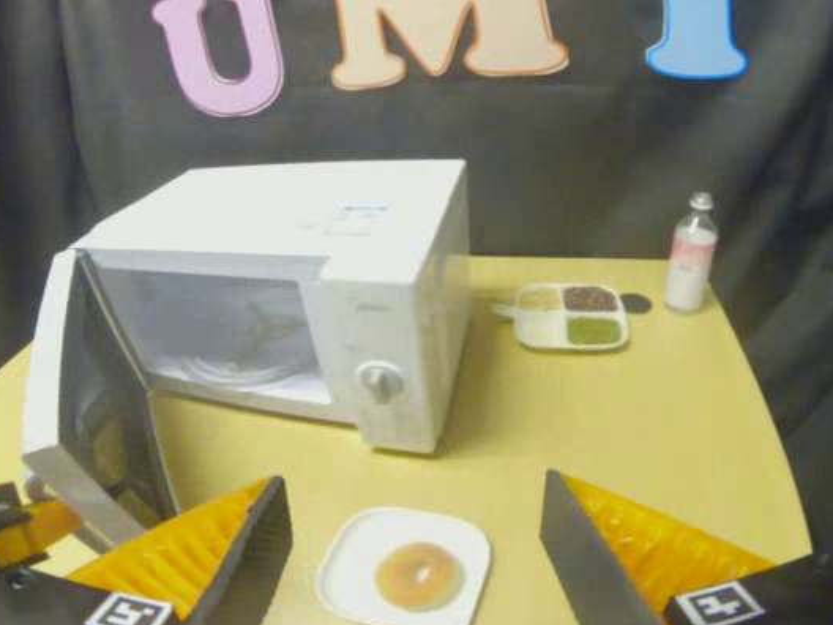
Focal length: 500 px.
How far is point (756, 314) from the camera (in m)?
0.774
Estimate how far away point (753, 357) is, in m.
0.815
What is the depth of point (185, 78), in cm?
77.0
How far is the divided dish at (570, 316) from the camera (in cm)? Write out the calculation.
True size ≈ 16.1 cm
Opposite edges: (511, 318), (627, 318)
Size in pixels = 627 − 511 = 116 px
Distance = focal length × true size ÷ size in pixels = 500 × 16.1 ÷ 116 = 69.4 cm
